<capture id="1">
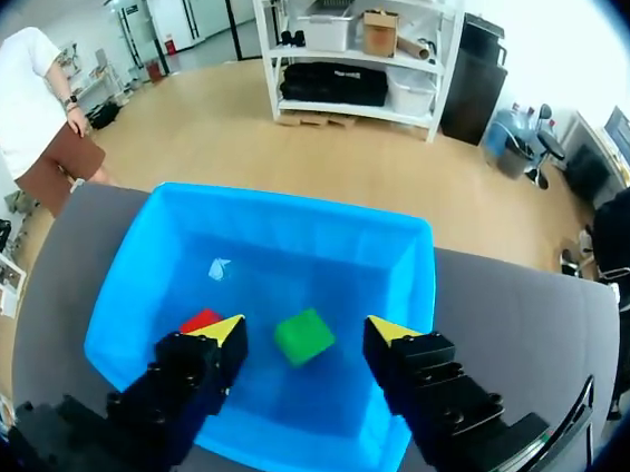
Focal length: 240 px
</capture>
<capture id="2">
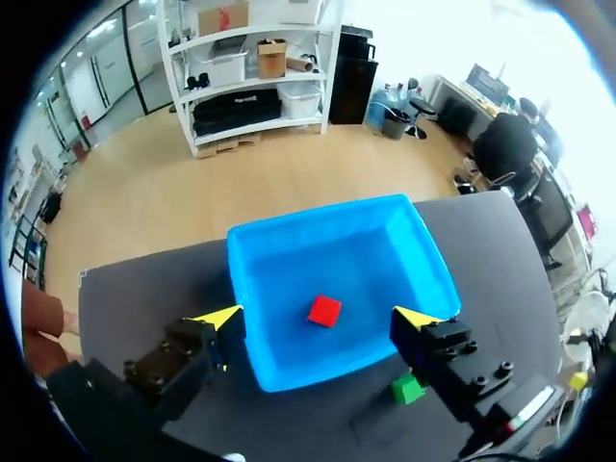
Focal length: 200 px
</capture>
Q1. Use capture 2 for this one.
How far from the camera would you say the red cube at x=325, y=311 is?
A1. Around 0.206 m

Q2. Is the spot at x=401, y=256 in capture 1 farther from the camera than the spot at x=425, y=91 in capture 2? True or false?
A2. False

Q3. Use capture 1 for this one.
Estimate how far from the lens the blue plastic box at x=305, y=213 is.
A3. Around 0.162 m

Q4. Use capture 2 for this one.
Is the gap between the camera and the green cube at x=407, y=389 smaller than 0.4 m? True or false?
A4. True

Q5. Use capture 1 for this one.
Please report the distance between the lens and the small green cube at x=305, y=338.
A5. Around 0.158 m

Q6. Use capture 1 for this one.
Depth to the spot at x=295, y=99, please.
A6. Around 1.428 m

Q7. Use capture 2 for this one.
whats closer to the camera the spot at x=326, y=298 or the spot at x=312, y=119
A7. The spot at x=326, y=298

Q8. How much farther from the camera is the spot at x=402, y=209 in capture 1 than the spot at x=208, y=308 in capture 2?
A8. 0.883 m

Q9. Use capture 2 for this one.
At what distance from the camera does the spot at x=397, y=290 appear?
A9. Around 0.255 m

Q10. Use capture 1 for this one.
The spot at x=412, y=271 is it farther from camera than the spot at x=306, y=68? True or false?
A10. False

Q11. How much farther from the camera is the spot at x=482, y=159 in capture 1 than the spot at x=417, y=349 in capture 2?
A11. 1.234 m

